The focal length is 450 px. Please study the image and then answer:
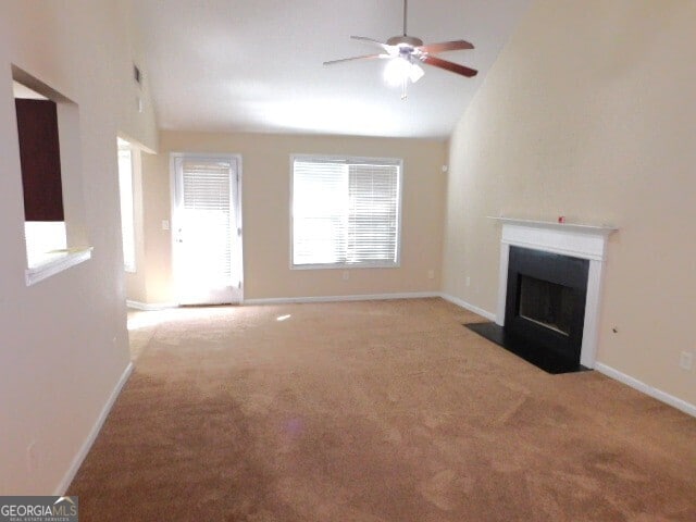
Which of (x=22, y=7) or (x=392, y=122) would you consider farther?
(x=392, y=122)

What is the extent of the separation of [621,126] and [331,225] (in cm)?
387

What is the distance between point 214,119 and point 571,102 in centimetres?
411

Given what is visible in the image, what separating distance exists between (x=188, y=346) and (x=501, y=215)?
3830mm

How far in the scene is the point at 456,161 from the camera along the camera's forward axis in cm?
654

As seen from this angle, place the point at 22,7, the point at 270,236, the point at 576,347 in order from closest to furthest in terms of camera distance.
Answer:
the point at 22,7 < the point at 576,347 < the point at 270,236

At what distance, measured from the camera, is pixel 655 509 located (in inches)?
88.0

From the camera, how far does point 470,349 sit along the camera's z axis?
4.59 meters

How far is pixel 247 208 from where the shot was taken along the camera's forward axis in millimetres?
6246

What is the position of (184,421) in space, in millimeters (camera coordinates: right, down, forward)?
(-1101, 1079, 3041)

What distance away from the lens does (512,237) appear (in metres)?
5.13

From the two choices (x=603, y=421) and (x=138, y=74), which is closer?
(x=603, y=421)

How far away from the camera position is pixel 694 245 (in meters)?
3.20

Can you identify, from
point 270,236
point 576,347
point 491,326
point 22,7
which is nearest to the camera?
point 22,7

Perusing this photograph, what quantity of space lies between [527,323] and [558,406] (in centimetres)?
173

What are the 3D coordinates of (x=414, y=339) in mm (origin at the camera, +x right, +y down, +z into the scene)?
(724, 854, 4895)

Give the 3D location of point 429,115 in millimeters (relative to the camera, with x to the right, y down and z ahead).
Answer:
(1097, -1965, 6117)

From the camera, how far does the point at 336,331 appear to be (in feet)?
17.0

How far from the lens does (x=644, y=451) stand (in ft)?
9.04

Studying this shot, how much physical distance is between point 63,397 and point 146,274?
3.97 m

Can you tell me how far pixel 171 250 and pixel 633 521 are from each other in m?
5.60

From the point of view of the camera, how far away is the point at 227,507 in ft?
7.23

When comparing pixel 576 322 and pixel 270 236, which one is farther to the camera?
pixel 270 236
